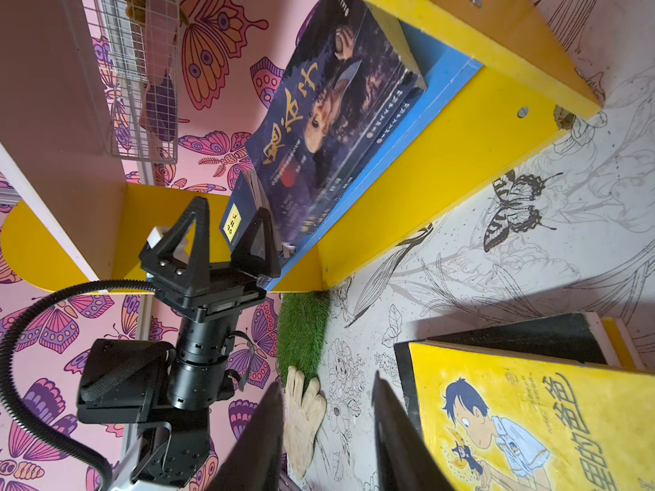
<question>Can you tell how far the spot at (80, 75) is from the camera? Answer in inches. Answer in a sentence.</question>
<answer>The spot at (80, 75) sits 11.0 in from the camera.</answer>
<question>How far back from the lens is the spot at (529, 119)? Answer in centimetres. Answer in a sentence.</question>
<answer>The distance between the lens and the spot at (529, 119) is 25.4 cm.</answer>
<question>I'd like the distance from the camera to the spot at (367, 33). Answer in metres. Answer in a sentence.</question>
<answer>The camera sees the spot at (367, 33) at a depth of 0.200 m.</answer>
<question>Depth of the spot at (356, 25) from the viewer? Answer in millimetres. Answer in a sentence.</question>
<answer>The distance from the camera to the spot at (356, 25) is 208 mm.</answer>
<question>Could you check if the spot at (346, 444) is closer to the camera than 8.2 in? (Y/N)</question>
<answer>N</answer>
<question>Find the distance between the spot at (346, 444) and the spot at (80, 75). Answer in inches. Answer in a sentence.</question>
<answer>As the crow flies, the spot at (346, 444) to the spot at (80, 75) is 24.9 in.</answer>
